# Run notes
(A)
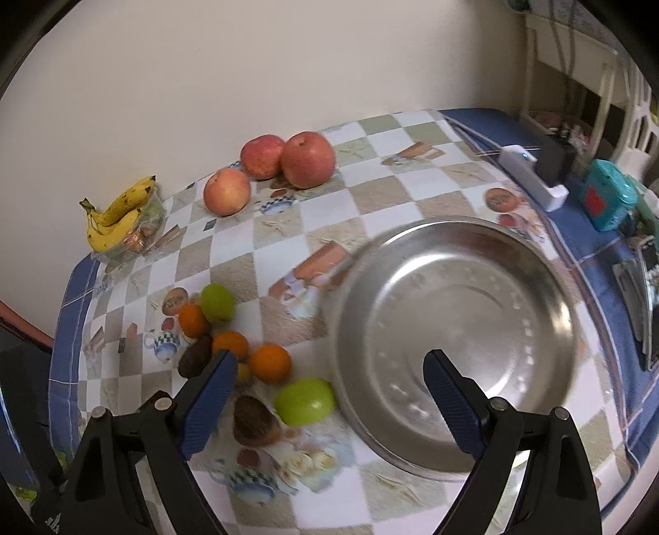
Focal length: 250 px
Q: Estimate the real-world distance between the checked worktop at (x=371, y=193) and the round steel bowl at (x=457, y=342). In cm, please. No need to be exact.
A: 20
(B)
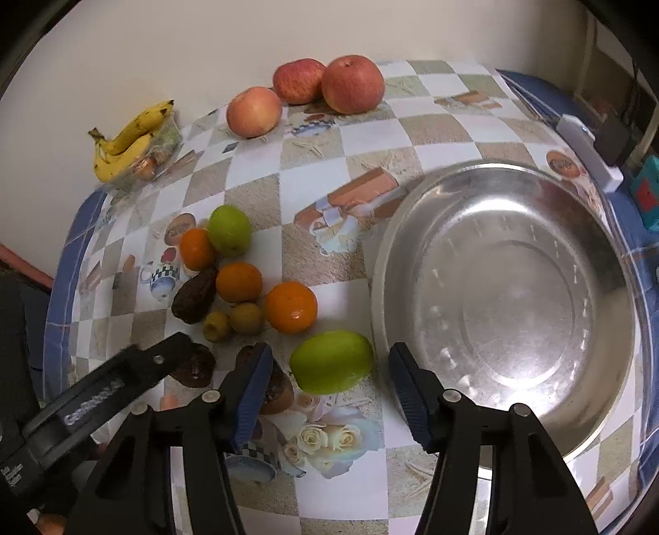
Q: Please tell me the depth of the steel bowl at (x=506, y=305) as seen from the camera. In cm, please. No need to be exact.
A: 15
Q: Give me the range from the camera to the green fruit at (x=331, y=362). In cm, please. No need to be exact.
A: 13
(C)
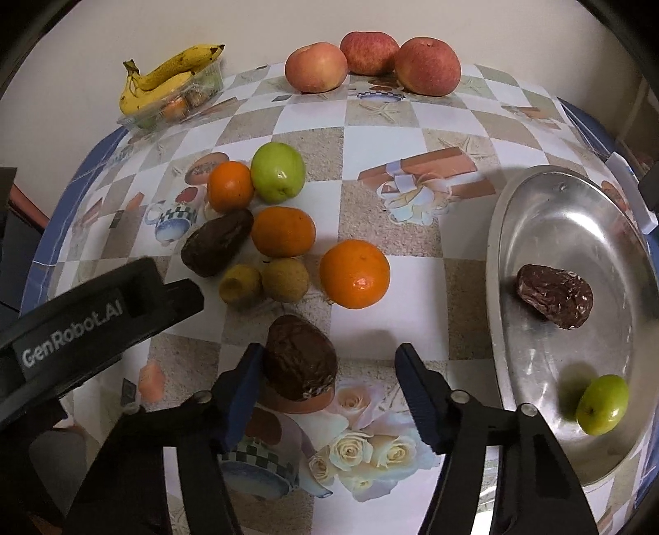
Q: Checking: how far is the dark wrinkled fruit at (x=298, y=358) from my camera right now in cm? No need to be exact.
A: 11
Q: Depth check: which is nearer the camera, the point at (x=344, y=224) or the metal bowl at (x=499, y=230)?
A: metal bowl at (x=499, y=230)
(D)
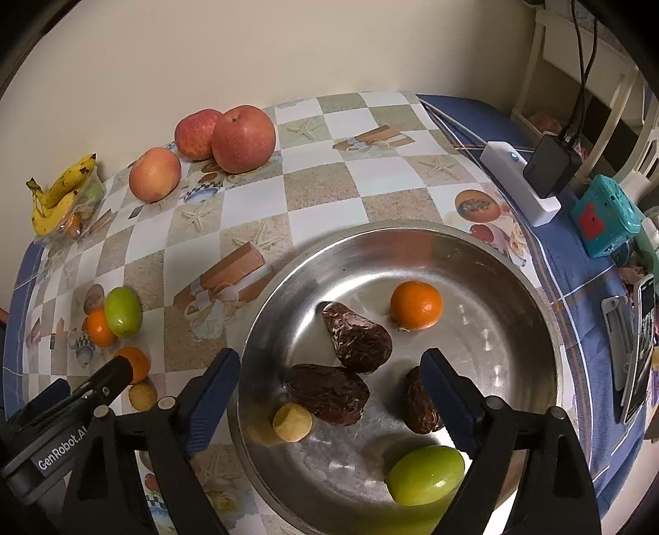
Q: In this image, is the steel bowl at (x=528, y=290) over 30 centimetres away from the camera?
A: No.
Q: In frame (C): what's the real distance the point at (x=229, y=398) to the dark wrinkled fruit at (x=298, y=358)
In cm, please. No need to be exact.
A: 4
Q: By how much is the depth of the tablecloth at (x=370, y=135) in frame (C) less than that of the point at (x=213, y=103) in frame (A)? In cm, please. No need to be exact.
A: 14
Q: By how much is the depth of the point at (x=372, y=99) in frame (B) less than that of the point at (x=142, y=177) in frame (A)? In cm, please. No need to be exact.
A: 16
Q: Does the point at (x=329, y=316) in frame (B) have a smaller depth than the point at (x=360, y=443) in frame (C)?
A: No.
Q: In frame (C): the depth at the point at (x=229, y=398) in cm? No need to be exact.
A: 8
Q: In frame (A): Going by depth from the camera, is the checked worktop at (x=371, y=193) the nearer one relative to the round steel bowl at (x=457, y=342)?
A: No.
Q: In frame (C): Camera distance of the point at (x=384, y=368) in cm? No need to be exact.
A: 13
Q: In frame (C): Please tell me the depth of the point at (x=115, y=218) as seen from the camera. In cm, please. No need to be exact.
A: 21
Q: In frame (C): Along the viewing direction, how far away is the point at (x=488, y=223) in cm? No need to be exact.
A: 15
